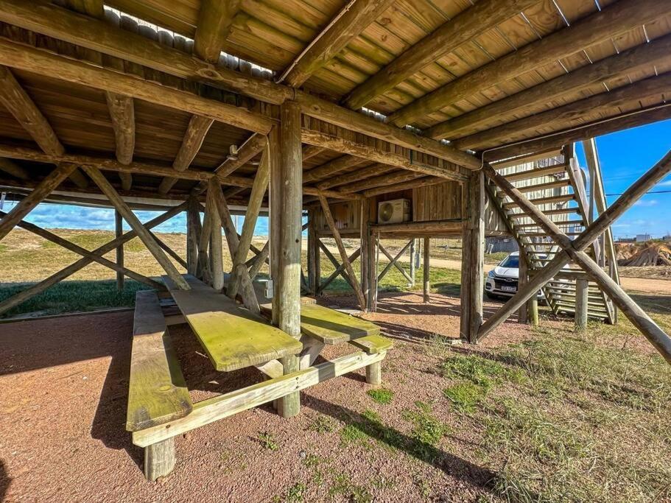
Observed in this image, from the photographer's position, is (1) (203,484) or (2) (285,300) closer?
(1) (203,484)

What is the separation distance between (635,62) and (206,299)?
5.70 m

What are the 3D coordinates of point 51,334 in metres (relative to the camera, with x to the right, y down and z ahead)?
(-5.43, 1.59, 5.06)

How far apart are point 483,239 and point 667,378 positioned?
3067 mm

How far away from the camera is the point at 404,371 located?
393 centimetres

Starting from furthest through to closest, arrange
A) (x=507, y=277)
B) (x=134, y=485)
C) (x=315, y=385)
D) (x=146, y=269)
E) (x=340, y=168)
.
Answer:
(x=146, y=269) → (x=507, y=277) → (x=340, y=168) → (x=315, y=385) → (x=134, y=485)

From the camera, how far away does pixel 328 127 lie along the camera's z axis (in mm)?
3359

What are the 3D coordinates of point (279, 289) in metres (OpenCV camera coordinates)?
(-0.61, 0.41, 2.88)

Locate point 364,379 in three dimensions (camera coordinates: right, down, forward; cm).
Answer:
(39, 176, 364)

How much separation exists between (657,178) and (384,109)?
343 centimetres

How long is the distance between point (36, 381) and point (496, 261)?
25.0 m

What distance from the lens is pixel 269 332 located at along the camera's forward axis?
273cm

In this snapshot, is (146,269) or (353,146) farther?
(146,269)

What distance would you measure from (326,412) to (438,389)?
4.95 ft

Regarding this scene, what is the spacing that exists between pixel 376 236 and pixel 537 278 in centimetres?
432

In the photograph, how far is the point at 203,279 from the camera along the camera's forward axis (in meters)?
6.64

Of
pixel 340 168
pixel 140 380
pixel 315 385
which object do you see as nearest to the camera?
pixel 140 380

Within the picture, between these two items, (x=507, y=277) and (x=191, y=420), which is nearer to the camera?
(x=191, y=420)

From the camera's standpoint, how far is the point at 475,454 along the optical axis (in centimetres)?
235

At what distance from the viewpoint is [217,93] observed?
2.69 m

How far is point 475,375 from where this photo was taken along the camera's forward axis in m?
3.77

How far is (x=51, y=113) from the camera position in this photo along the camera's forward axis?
3.34 meters

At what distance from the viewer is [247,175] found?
6289 mm
